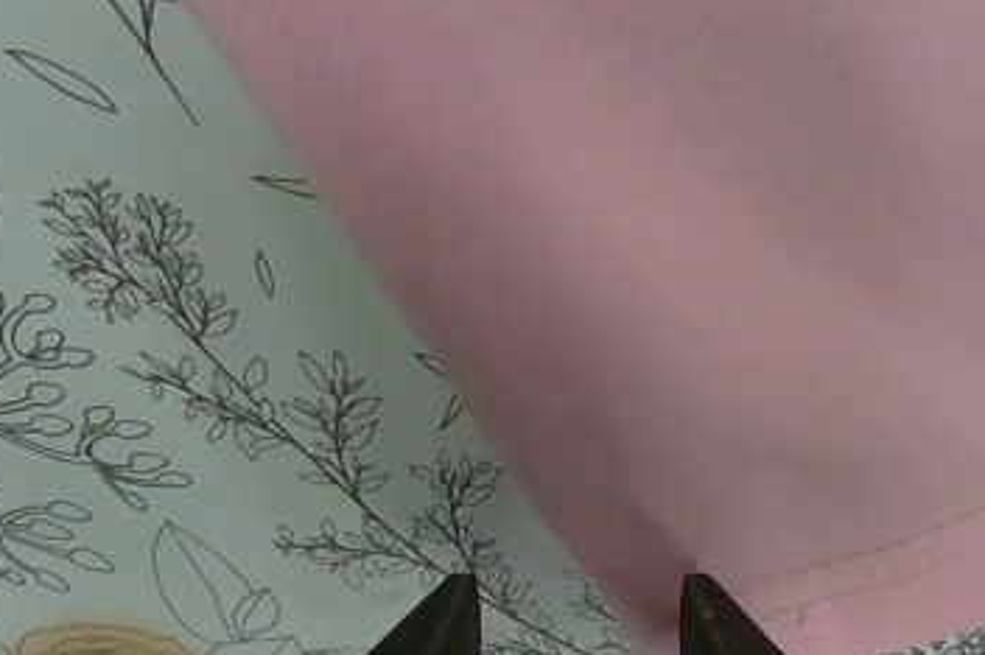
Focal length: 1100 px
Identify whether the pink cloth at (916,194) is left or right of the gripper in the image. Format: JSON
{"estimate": "right"}

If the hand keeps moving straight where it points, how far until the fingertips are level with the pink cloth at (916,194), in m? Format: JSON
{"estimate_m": 0.016}

